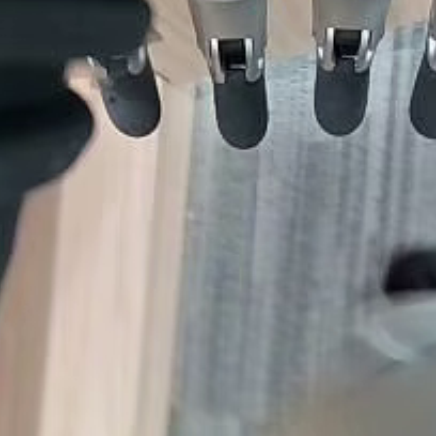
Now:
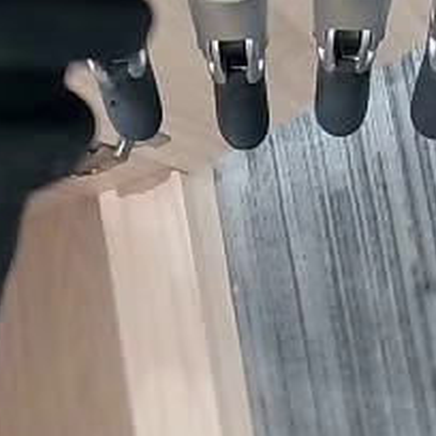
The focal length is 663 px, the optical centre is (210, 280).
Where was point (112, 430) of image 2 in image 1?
[30, 327]
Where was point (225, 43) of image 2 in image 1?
on the gripper
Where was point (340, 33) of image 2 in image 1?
on the gripper
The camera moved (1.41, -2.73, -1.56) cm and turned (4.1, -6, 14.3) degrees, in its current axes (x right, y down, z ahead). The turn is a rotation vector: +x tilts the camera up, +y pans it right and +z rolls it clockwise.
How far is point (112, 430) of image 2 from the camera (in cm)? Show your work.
In image 1: (30, 327)
Lens distortion: small
Corrected for the turn = (30, 327) rotated by (-4.1, 6, -14.3) degrees = (123, 407)
Parallax in y = 407 - 430 = -23 px
Pixels from centre = 407 - 280 = 127 px
Depth = (focal length * move down - pixels from centre * move ahead) / parallax = (663 * (-2.73) - 127 * (-1.56)) / (-23) = (-1809.99 - (-198.12)) / (-23) = -1611.87 / (-23) = 70.1 cm
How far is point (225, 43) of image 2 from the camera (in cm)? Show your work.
In image 1: it moves with the camera, so can't triangulate
Depth by eye ≈ 14.3 cm
